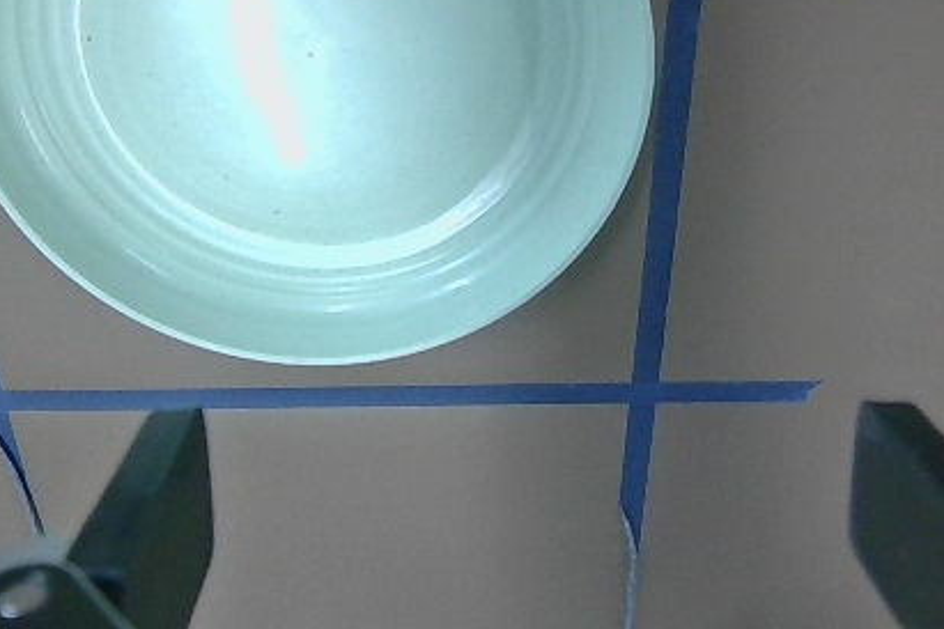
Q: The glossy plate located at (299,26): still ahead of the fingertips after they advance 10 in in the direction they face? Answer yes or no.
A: No.
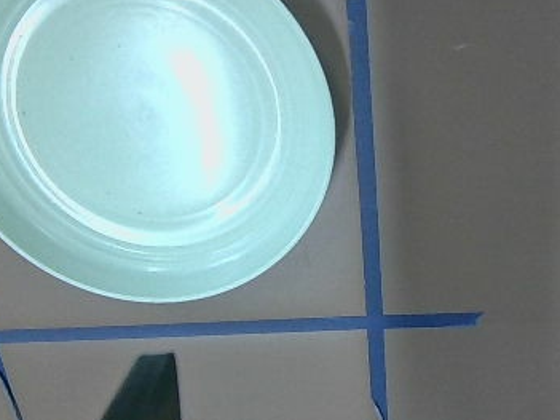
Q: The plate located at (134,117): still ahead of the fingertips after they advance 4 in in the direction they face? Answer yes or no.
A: Yes.
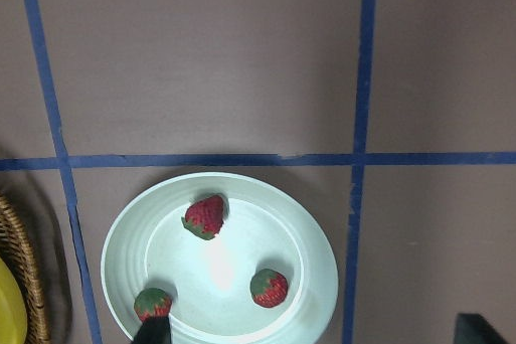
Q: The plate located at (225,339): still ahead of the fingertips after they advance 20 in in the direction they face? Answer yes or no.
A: No.
